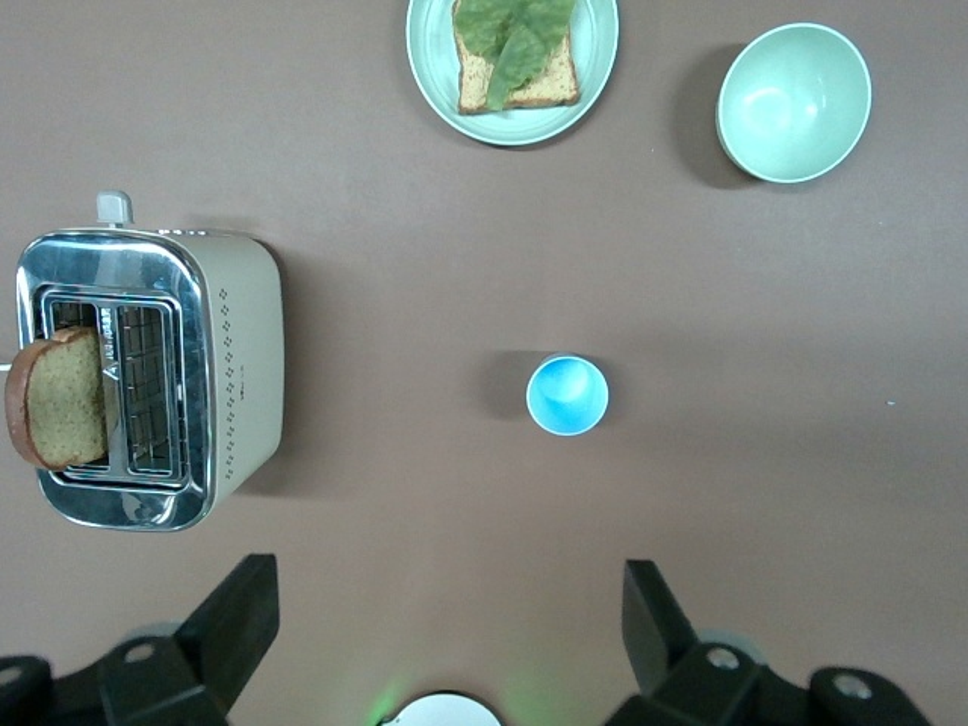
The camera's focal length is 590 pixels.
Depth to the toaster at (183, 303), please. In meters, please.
0.455 meters

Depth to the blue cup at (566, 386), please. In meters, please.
0.629 meters

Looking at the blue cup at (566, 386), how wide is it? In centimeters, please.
8.1 centimeters

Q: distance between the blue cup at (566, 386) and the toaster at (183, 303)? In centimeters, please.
37.2 centimeters

